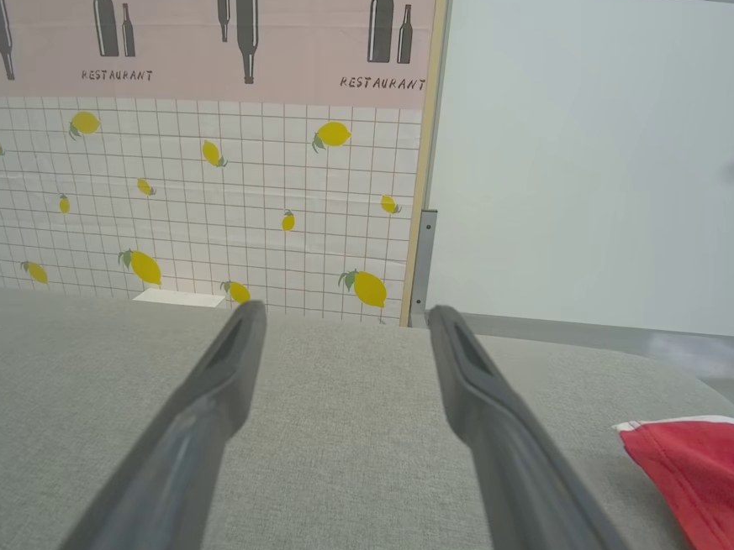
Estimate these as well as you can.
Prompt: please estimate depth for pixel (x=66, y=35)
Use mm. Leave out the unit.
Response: 845

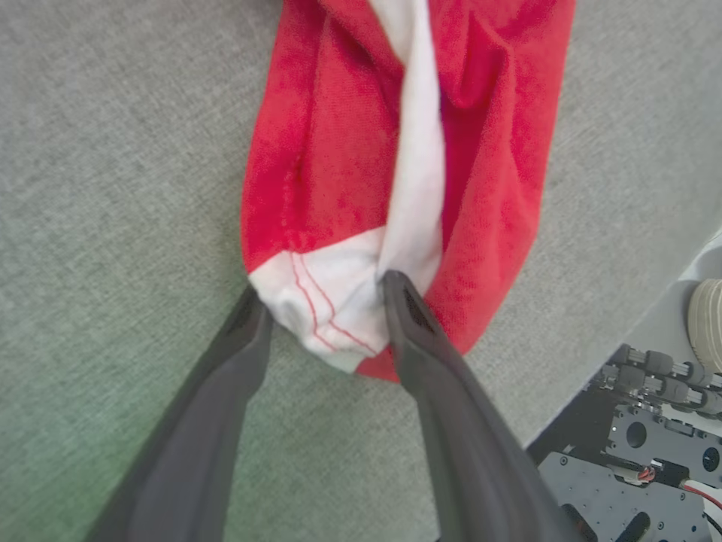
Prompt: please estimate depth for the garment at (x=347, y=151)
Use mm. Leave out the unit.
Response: 91

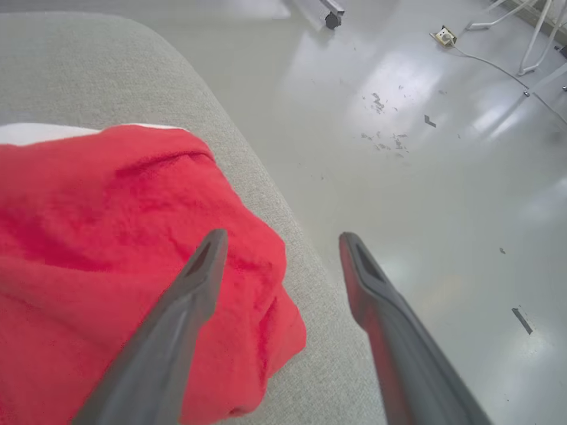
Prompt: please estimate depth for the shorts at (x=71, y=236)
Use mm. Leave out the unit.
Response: 120

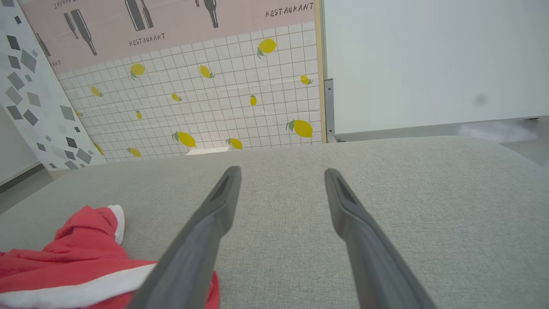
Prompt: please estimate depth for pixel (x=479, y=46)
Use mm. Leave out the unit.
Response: 812

